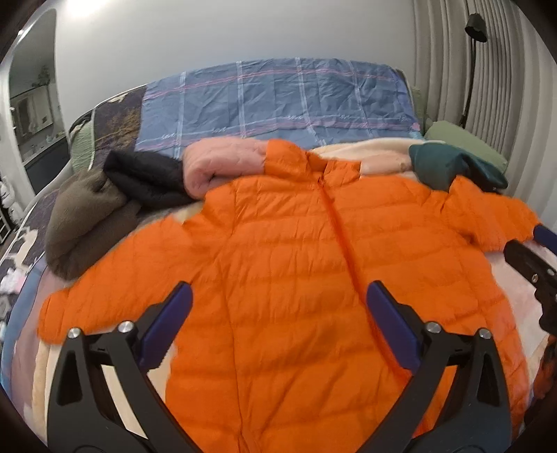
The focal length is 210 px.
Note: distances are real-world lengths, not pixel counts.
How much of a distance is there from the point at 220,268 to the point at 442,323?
0.273m

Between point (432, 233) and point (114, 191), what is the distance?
1.959 feet

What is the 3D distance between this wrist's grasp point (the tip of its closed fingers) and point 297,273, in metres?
0.127

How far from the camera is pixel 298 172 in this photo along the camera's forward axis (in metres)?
0.393

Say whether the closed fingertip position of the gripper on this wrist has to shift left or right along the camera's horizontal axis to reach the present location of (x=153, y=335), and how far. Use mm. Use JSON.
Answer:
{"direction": "left", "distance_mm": 50}

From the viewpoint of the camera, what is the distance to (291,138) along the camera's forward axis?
34.80 inches

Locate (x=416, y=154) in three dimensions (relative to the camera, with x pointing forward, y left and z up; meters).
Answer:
(0.547, -0.422, 0.208)

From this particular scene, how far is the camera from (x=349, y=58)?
3.279 feet

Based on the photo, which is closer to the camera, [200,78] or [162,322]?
[162,322]

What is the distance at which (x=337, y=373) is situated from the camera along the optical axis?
0.479 ft

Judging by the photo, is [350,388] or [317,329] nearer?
[350,388]

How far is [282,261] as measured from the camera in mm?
268

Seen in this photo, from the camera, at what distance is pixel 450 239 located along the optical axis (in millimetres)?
255

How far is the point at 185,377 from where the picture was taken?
0.145 meters

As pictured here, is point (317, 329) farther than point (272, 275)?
No

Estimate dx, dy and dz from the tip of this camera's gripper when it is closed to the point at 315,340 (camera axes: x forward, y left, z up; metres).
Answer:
(0.046, -0.033, -0.076)

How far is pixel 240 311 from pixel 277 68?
1.136m

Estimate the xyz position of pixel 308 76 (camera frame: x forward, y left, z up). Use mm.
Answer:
(931, -147, 758)

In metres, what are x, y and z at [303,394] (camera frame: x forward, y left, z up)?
(0.133, -0.019, -0.143)

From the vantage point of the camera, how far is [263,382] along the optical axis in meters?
0.146

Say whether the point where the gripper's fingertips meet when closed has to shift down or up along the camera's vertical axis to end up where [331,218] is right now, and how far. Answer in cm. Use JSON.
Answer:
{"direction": "up", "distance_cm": 4.0}

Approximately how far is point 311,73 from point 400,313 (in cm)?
118.6

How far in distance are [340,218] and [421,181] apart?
0.412 meters

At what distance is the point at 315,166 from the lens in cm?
43.4

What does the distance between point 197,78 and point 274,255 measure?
1.095 metres

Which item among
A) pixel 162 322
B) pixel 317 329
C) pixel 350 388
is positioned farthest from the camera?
pixel 317 329

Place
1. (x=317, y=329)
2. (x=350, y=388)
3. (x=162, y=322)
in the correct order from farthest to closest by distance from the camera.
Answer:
(x=317, y=329) → (x=350, y=388) → (x=162, y=322)
